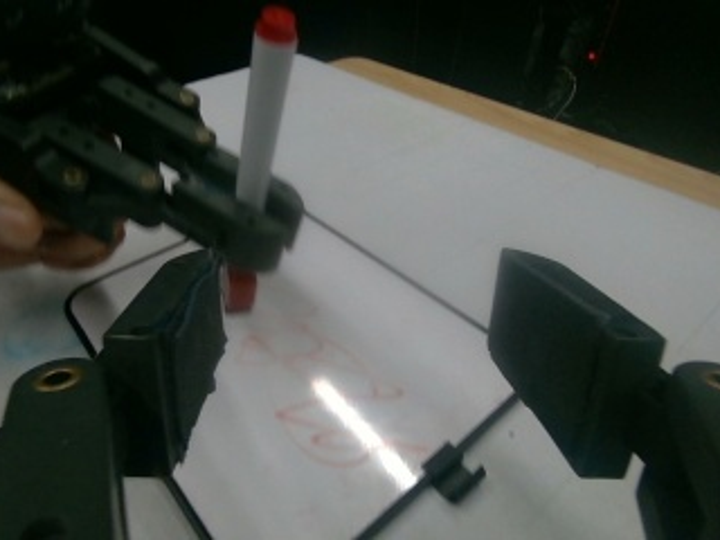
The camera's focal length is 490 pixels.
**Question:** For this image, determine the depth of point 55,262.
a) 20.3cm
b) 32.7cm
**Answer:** a

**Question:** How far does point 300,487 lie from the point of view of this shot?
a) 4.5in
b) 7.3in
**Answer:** b

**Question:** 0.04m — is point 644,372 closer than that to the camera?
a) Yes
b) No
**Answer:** b

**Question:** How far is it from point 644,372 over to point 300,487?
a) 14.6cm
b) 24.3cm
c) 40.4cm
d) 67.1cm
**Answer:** a

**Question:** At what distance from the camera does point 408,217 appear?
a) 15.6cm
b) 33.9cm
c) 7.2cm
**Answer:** b

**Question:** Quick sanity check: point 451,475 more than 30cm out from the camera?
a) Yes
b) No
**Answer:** b

